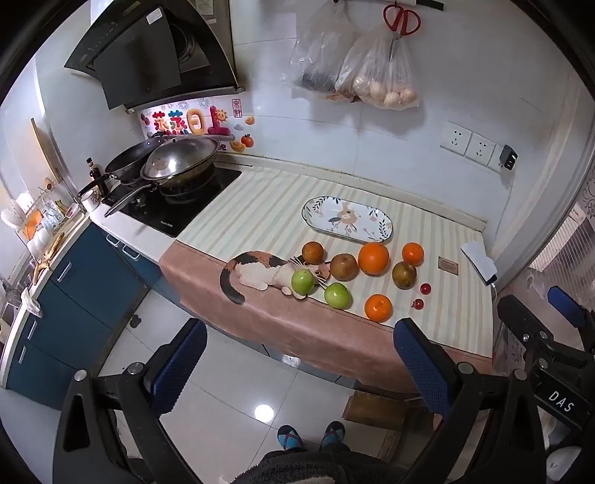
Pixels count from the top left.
**The green apple at (337,296) less wide than 2 cm?**
No.

**What's the span of the oval patterned plate along its longest direction?**
Roughly 27.4 cm.

**Which one's nearer, the stove or the green apple at (337,296)?**
The green apple is nearer the lens.

**Determine whether the large orange at (375,257) or the oval patterned plate is closer to the camera.**
The closer one is the large orange.

